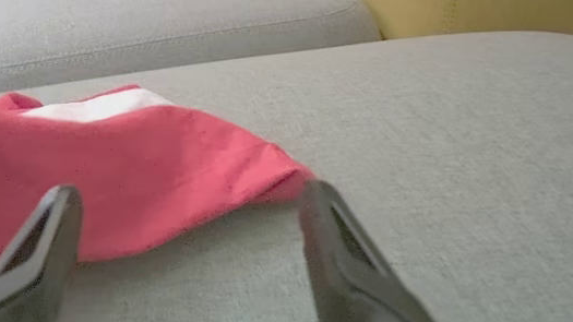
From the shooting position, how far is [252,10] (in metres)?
0.643

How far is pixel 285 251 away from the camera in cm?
23.7

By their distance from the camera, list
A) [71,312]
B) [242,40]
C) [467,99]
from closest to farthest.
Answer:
[71,312] < [467,99] < [242,40]

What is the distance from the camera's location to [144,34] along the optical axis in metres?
0.603

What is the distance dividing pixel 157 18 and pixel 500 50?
0.362m

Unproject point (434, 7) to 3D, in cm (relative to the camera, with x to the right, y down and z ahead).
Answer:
(15.9, -17.0, 63.1)

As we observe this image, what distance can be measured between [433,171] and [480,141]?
0.156 ft

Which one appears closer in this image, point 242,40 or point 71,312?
point 71,312

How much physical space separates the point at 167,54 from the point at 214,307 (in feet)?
1.464

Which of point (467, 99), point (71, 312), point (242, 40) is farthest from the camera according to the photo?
point (242, 40)

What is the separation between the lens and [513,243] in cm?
25.3

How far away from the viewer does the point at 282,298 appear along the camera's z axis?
21.6 centimetres

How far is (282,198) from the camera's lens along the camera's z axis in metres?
0.255

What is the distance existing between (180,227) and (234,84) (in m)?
0.194

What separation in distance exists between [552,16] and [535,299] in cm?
47.9

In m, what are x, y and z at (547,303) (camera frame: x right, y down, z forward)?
(0.098, 0.055, 0.227)

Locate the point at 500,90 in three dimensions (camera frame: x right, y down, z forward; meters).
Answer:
(0.138, -0.047, 0.386)

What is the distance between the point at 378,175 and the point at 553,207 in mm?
79

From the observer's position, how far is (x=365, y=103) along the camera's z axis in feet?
1.189

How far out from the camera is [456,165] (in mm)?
299

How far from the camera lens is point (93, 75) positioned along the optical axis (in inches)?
23.40

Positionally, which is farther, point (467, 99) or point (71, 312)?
point (467, 99)
